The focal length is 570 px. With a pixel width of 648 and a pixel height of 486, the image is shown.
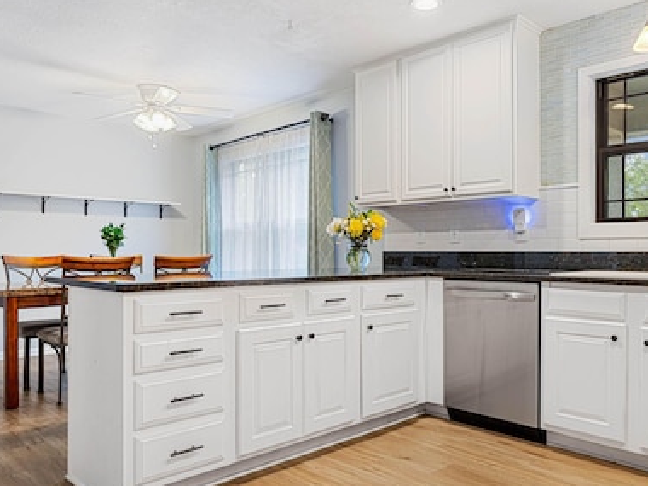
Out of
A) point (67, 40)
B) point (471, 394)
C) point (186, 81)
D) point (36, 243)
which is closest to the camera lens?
point (471, 394)

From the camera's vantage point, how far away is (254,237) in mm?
5899

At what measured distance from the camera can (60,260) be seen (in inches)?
156

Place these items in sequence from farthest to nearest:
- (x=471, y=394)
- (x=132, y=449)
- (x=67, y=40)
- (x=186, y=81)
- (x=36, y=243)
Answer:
(x=36, y=243)
(x=186, y=81)
(x=67, y=40)
(x=471, y=394)
(x=132, y=449)

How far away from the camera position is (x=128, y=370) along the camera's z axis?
2210 millimetres

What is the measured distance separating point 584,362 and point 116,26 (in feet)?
11.0

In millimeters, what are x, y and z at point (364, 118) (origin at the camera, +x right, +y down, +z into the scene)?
(308, -919, 4211)

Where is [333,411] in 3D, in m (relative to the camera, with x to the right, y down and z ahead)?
(0.06, 0.88, 2.93)

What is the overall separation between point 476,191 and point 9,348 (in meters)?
3.17

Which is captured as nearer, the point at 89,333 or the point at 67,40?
the point at 89,333

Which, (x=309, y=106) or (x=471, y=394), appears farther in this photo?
(x=309, y=106)

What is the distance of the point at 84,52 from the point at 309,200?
201cm

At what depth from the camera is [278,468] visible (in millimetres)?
2694

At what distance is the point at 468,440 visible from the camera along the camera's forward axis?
9.74ft

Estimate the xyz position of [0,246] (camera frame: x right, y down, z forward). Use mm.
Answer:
(-3083, 42, 5731)

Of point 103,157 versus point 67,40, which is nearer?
point 67,40

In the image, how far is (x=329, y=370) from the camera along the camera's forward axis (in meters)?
2.92

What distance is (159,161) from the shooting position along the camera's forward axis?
6699 mm

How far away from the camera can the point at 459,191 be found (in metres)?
3.59

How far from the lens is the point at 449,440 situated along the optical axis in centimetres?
299

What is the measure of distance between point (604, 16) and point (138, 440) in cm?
334

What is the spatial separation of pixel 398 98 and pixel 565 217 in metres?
1.42

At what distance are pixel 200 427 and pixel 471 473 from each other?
4.06 feet
